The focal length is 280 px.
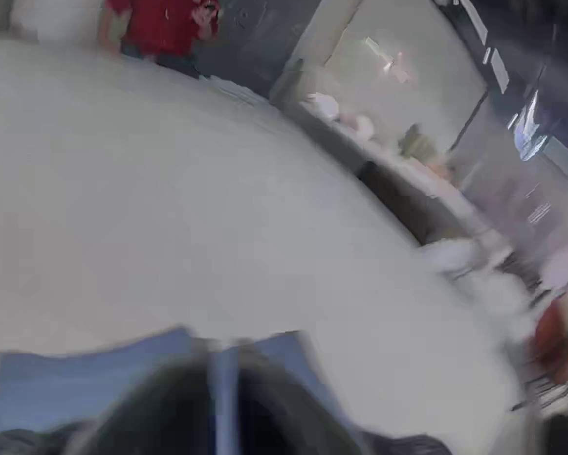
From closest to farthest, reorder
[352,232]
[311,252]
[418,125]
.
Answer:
[311,252]
[352,232]
[418,125]

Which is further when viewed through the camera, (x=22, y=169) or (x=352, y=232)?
(x=352, y=232)

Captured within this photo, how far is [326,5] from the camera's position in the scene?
7.910ft

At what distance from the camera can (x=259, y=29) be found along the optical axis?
7.737 feet

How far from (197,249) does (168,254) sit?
3.8 centimetres

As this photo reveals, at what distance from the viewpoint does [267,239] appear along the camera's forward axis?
0.39 m

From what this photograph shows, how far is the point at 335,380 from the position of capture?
25.3cm

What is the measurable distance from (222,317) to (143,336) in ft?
0.26

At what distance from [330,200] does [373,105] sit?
326.4 centimetres

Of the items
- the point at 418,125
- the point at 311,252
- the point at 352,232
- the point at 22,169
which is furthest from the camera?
the point at 418,125

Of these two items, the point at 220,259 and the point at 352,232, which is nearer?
the point at 220,259

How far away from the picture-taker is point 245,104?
1.12 meters

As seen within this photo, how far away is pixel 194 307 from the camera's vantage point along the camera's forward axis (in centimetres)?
23.7

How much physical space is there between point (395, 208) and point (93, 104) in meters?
1.68

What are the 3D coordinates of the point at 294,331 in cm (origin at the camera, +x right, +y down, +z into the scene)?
(1.3, 10.7, 27.7)

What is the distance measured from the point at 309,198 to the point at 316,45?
288.6 centimetres

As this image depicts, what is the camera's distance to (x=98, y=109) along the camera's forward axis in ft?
1.46

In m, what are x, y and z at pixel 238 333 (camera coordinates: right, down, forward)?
(-0.038, 0.097, 0.240)

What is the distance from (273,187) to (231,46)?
2.54 m

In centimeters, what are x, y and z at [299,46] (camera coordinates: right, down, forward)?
(25.8, -195.2, 264.3)

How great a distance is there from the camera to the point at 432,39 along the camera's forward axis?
312.0 centimetres

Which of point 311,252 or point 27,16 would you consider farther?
point 27,16

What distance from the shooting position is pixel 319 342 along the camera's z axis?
0.28 m
